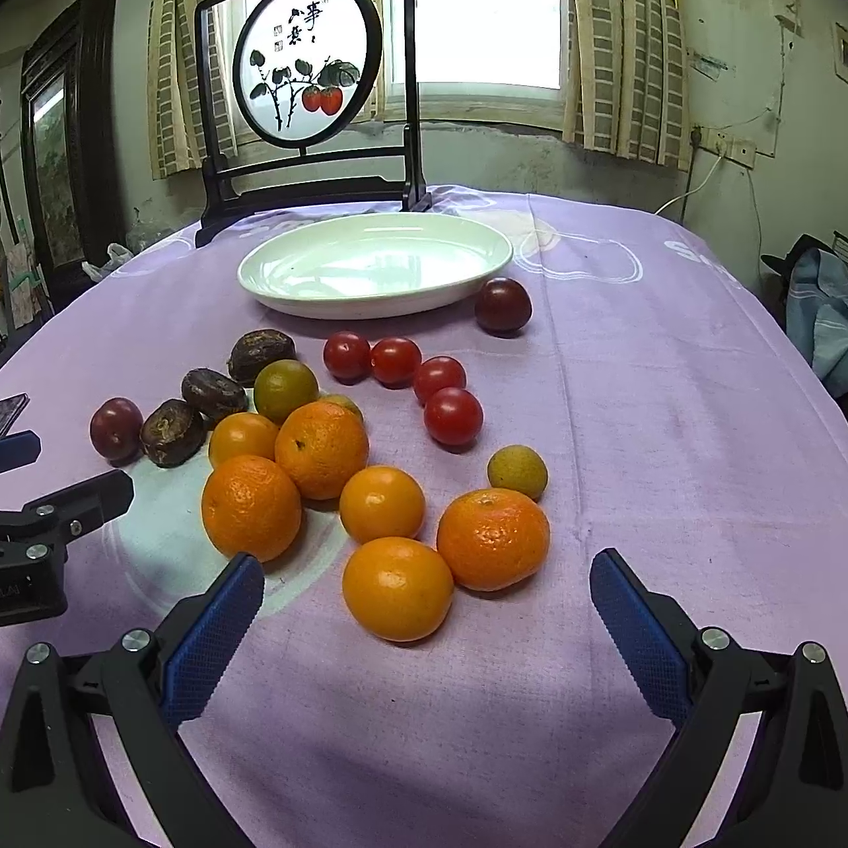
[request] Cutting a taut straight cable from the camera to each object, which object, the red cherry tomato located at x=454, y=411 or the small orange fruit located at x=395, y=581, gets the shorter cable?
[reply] the small orange fruit
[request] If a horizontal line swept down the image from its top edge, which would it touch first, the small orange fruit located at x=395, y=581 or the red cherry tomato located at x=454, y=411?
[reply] the red cherry tomato
